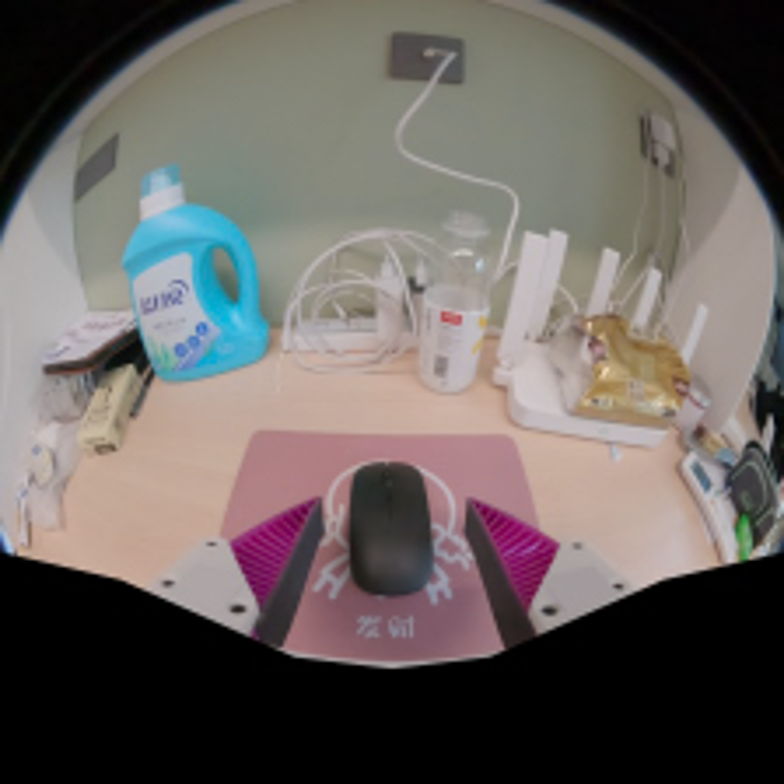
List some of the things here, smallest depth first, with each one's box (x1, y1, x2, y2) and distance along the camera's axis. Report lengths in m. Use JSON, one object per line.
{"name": "pink mouse pad", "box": [220, 430, 536, 665], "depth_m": 0.162}
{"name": "black computer mouse", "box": [350, 462, 434, 595], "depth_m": 0.190}
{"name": "gold snack bag", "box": [570, 315, 690, 430], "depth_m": 0.241}
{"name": "clear plastic bottle", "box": [420, 210, 494, 392], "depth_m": 0.262}
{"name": "blue detergent bottle", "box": [122, 164, 270, 382], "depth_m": 0.298}
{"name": "white wifi router", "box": [494, 231, 707, 448], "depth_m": 0.322}
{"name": "white power adapter", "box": [374, 259, 402, 343], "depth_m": 0.332}
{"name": "white cable", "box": [280, 228, 438, 371], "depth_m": 0.349}
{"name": "white power strip", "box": [284, 318, 416, 354], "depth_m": 0.373}

